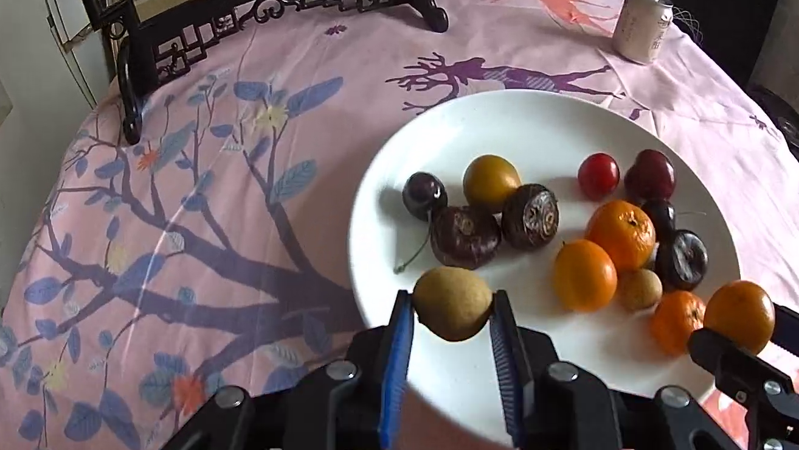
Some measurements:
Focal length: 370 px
Query: In the real world, how wide is the small tan round fruit located at (451, 298) (cm)? Leave out the unit.
Result: 2.5
Query: How far into the scene is the white plate, counting from the camera (cm)? Leave out the unit.
Result: 28.3
Query: Depth to the orange fruit located at (739, 309), please. (in cm) Leave out the unit.
Result: 11.6
Query: In this image, which is closer: the can or the small tan round fruit located at (451, 298)?
Result: small tan round fruit
